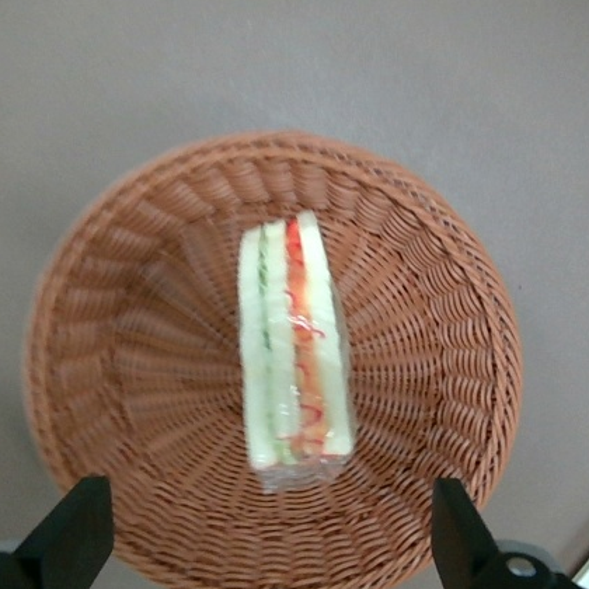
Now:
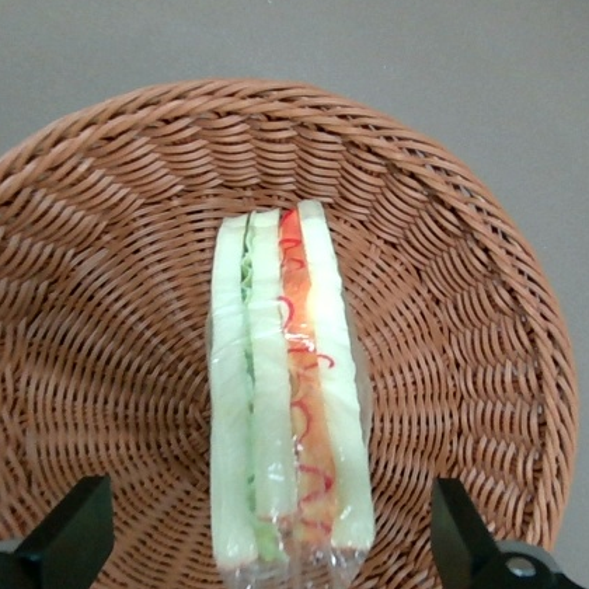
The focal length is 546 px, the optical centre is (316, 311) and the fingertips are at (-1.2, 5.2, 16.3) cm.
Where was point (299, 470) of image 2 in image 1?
[299, 407]
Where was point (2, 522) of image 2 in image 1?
[115, 459]
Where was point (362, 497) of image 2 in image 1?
[341, 422]
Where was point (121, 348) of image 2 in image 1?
[181, 332]
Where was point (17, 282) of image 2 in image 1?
[103, 291]
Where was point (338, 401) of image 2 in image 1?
[325, 362]
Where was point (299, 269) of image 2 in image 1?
[299, 268]
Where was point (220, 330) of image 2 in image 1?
[246, 317]
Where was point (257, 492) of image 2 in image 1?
[273, 423]
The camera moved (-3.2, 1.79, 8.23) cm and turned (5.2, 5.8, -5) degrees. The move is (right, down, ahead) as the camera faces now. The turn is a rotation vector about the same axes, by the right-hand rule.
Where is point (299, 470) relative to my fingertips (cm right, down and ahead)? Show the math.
Match in image 1: (299, 407)
Lens distortion: small
Without the rotation = (299, 407) rotated by (-5.2, -5.8, 5) degrees = (232, 456)
Disparity in x = 232 - 299 = -67 px
Pixels from centre = 232 - 316 = -84 px
Depth = (focal length * move right - pixels from centre * move ahead) / disparity = (546 * (-3.2) - (-84) * 8.23) / (-67) = (-1747.2 - (-691.32)) / (-67) = -1055.88 / (-67) = 15.8 cm
Right of the camera = (x - centre x) * depth / focal length = (299 - 316) * 15.8 / 546 = -0.5 cm
Down from the camera = (y - centre y) * depth / focal length = (470 - 311) * 15.8 / 546 = 4.6 cm
From the fingertips = (right, down, depth) - fingertips = (-0.5, 4.6, 15.8) - (-1.2, 5.2, 16.3) = (0.7, -0.6, -0.5) cm
Between the fingers? yes
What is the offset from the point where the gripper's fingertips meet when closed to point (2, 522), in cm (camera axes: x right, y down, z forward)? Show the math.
Match in image 1: (115, 459)
Lens distortion: small
Without the rotation = (115, 459) rotated by (-5.2, -5.8, 5) degrees = (27, 500)
Disparity in x = 27 - 2 = 25 px
Pixels from centre = 27 - 316 = -289 px
Depth = (focal length * move right - pixels from centre * move ahead) / disparity = (546 * (-3.2) - (-289) * 8.23) / 25 = (-1747.2 - (-2378.47)) / 25 = 631.27 / 25 = 25.3 cm
Right of the camera ≈ -14.8 cm
Down from the camera ≈ 9.8 cm
From the fingertips = (right, down, depth) - fingertips = (-14.8, 9.8, 25.3) - (-1.2, 5.2, 16.3) = (-13.6, 4.6, 9.0) cm
Between the fingers? no
